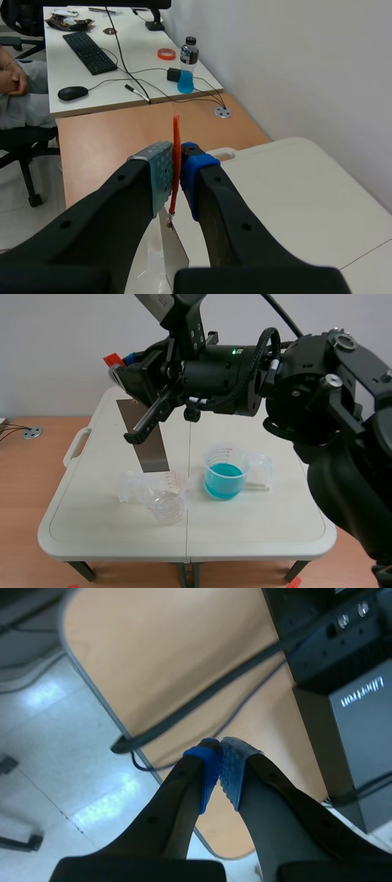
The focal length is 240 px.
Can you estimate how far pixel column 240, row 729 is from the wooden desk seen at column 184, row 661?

12.6 cm

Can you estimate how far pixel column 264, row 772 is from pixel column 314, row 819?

2.9 cm

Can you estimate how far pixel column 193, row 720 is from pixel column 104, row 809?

102.8 cm

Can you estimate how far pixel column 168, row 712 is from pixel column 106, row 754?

86.0 cm

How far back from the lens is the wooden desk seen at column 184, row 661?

Its depth is about 30.7 cm.

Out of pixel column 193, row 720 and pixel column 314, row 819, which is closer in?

Pixel column 314, row 819 is in front.

